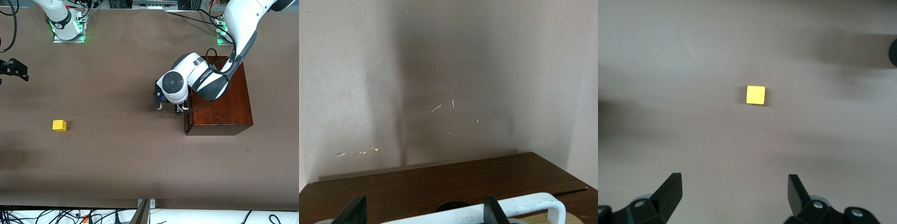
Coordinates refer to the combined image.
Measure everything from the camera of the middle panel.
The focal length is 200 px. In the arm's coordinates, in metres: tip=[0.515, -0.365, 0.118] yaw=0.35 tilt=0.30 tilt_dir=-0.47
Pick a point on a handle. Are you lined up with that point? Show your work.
Handle: pixel (476, 220)
Spot straight below the gripper: (424, 200)
Error right in the picture: about 0.034 m
Error up in the picture: about -0.003 m
Picture right, in the arm's axes = (cos(yaw), sin(yaw)) = (cos(0.35), sin(0.35)) = (0.939, 0.343)
Picture up, in the arm's axes = (-sin(yaw), cos(yaw)) = (-0.343, 0.939)
Move = error right * picture right + error up * picture up = 0.034 * (0.939, 0.343) + (-0.003) * (-0.343, 0.939) = (0.033, 0.009) m
New position = tip + move = (0.515, -0.365) + (0.033, 0.009) = (0.548, -0.356) m
Distance to move = sqrt(0.033^2 + 0.009^2) = 0.034 m
Lined up (within 0.02 m)? 0.034 >= 0.02, so no
